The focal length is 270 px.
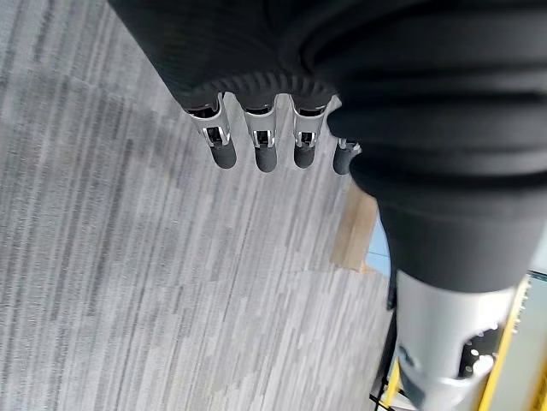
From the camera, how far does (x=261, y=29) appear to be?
6.7cm

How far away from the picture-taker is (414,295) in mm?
66

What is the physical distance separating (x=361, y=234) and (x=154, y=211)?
86.6 centimetres

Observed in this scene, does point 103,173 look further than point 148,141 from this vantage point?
No

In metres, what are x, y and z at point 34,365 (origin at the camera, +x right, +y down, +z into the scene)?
(-0.467, 0.275, 0.506)

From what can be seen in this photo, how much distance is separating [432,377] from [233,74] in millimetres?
103

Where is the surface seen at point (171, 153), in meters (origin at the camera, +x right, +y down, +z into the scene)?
(-0.241, -0.150, 0.598)

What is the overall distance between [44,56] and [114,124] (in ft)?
0.430

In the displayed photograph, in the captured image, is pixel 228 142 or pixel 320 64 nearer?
pixel 320 64

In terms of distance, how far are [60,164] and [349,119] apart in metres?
0.570

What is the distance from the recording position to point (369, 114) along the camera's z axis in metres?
0.058

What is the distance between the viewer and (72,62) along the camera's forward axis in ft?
1.453

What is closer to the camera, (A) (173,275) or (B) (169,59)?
(B) (169,59)

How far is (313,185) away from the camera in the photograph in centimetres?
101.1

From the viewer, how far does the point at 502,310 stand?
60 millimetres

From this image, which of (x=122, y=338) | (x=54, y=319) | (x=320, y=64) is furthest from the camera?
(x=122, y=338)

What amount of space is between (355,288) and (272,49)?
158.8 centimetres

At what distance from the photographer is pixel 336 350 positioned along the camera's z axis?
5.042 feet

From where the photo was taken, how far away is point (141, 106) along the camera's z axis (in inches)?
20.96

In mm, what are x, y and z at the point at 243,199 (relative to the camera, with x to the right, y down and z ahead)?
(-106, -61, 780)

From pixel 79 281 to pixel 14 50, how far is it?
1.305 feet

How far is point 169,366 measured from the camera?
0.732 metres

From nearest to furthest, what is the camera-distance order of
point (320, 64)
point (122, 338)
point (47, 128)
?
point (320, 64)
point (47, 128)
point (122, 338)
